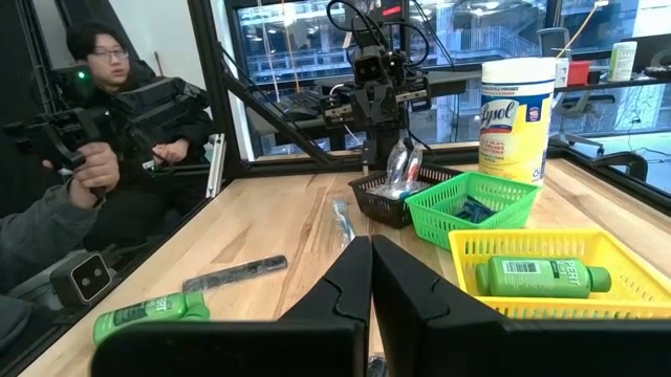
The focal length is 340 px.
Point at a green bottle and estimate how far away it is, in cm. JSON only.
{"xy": [175, 307], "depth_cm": 34.6}
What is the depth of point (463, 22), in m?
3.303
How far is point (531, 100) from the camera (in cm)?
52.1
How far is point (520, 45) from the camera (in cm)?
332.2
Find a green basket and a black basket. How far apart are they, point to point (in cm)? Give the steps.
Green basket: at (506, 195), depth: about 49.1 cm
Black basket: at (385, 209), depth: about 49.1 cm
Gap across the image: about 17.8 cm
Depth gap = 49.1 - 49.1 = 0.0 cm
Straight-line distance = sqrt(gap across the image^2 + depth gap^2) = sqrt(17.8^2 + 0.0^2) = 17.8 cm
